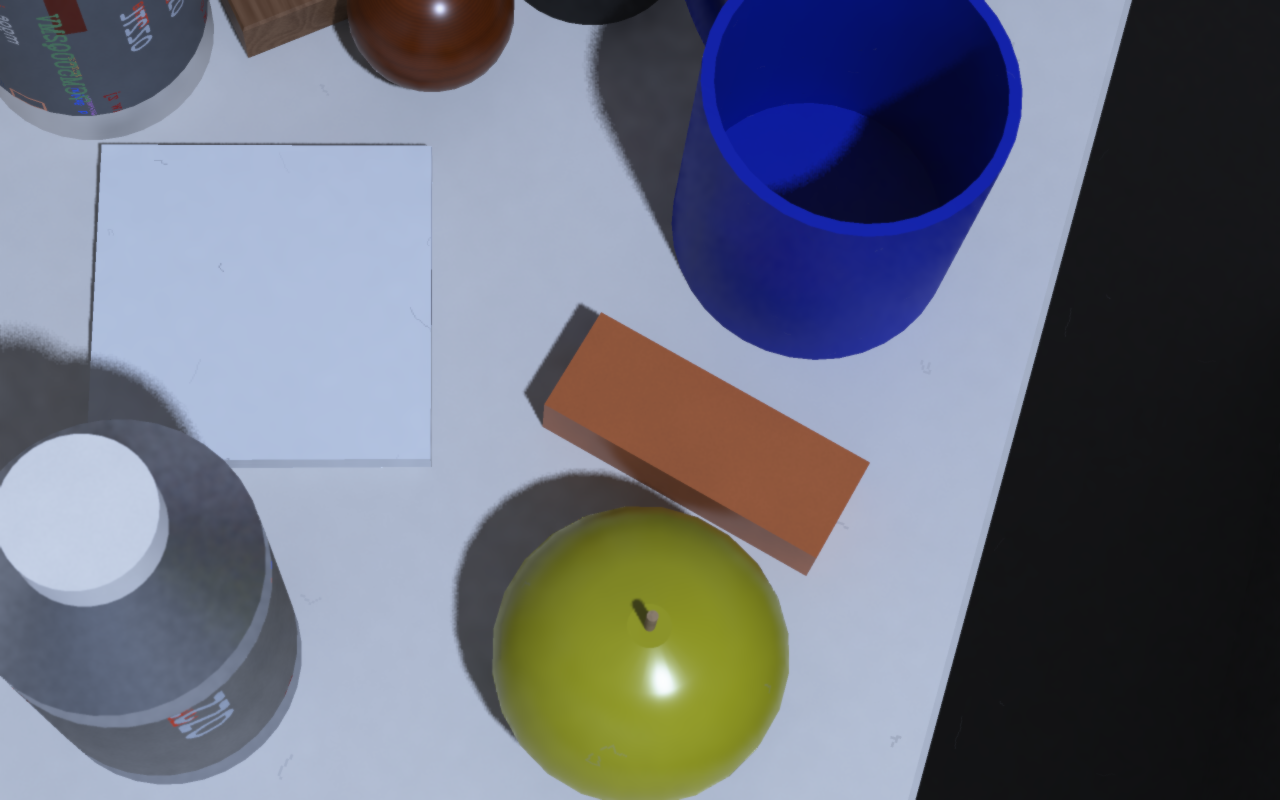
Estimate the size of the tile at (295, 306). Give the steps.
Actual size ≈ 8.4 cm
Edge pixels: (94, 306), (431, 306)
Size in the image = 431 - 94 = 337 px
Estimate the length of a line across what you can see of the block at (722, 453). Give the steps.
Actual size ≈ 7.6 cm
Edge pixels: (568, 366), (837, 519)
Size in the image = √((837 - 568)² + (519 - 366)²) = 309 px
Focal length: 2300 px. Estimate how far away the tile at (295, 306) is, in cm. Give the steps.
Depth = focal length · actual size / size in the image = 2300 · 8.4 / 337 = 57.3 cm
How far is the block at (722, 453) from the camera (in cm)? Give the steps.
Depth = focal length · actual size / size in the image = 2300 · 7.6 / 309 = 56.6 cm
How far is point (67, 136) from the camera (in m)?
0.593
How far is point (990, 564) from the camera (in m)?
1.417
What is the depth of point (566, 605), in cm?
50.5
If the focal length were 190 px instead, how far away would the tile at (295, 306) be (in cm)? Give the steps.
Depth = focal length · actual size / size in the image = 190 · 8.4 / 337 = 4.7 cm
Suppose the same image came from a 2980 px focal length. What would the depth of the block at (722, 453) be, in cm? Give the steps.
Depth = focal length · actual size / size in the image = 2980 · 7.6 / 309 = 73.3 cm
